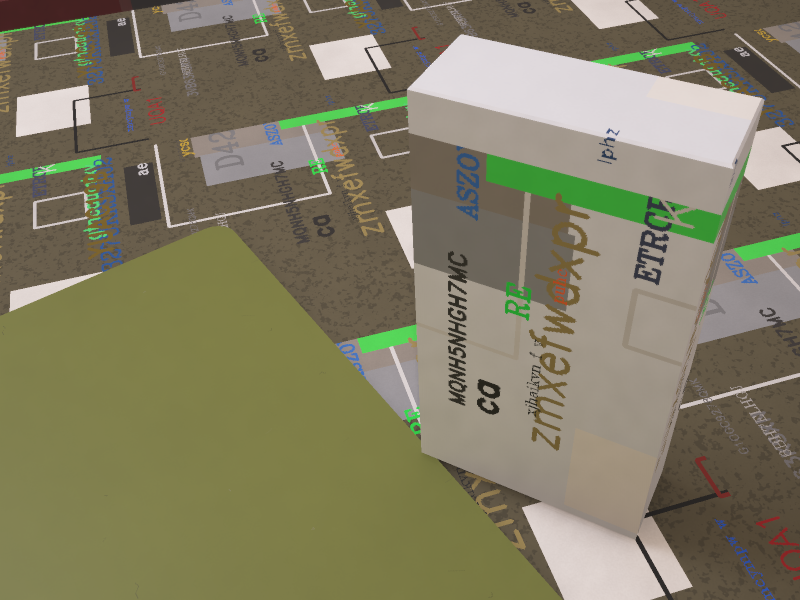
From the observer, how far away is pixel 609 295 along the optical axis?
27.2 cm

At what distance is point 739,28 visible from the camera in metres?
0.640

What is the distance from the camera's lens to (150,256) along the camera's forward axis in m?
0.481

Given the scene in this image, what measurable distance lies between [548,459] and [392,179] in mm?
236

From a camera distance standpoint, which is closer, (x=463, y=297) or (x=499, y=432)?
(x=463, y=297)

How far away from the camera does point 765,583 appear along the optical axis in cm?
33.4

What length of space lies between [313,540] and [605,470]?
117 millimetres

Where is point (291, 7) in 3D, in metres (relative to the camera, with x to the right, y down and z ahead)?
(-0.084, -0.226, 0.692)

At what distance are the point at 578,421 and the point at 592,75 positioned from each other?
0.123 m

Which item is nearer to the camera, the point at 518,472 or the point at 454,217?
the point at 454,217

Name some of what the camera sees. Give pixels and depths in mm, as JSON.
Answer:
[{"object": "box", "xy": [565, 265], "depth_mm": 273}]

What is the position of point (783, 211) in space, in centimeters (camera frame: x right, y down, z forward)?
(21.0, -4.8, 49.0)

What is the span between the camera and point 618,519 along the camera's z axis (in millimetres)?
343

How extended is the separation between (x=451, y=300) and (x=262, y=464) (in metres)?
0.125

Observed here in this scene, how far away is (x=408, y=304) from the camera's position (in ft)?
1.473

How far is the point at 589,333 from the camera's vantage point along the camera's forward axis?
0.286 metres

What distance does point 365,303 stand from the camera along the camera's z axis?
1.479ft

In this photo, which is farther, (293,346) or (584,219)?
(293,346)
